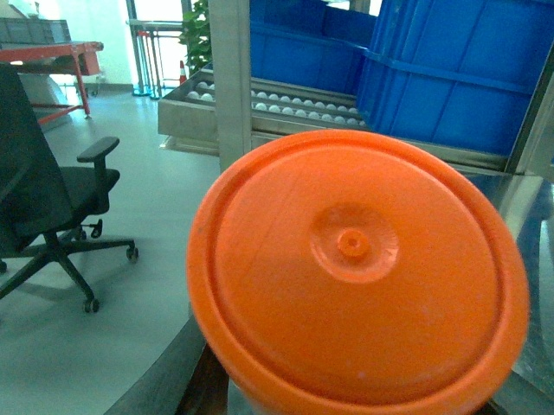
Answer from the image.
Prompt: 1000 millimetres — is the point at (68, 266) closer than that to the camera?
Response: no

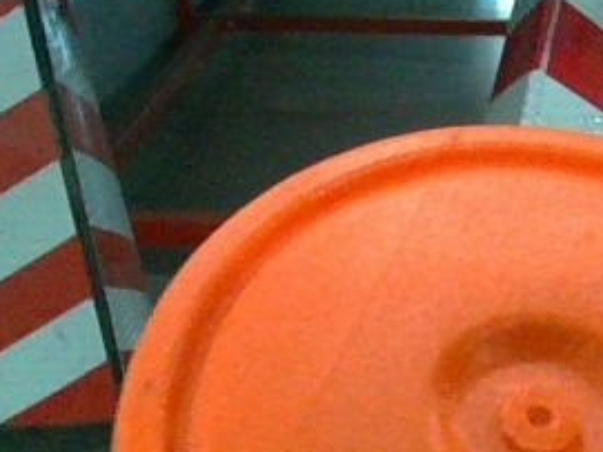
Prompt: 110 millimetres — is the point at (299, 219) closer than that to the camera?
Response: yes

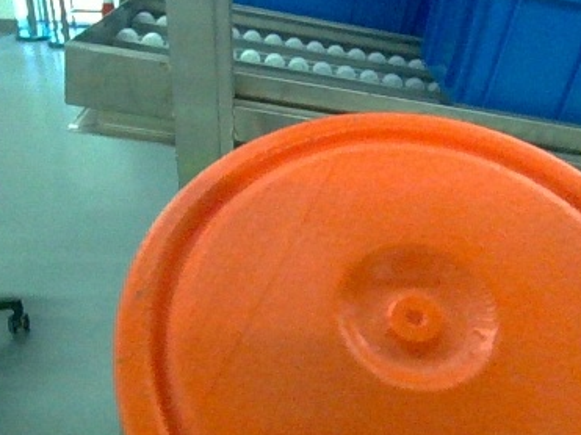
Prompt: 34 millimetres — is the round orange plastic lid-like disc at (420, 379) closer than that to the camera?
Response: no

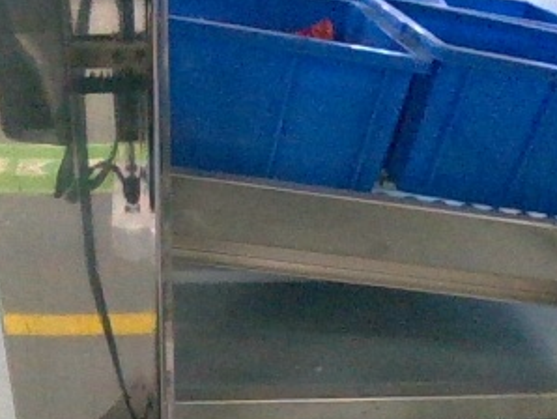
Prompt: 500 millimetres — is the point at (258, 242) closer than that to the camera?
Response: no

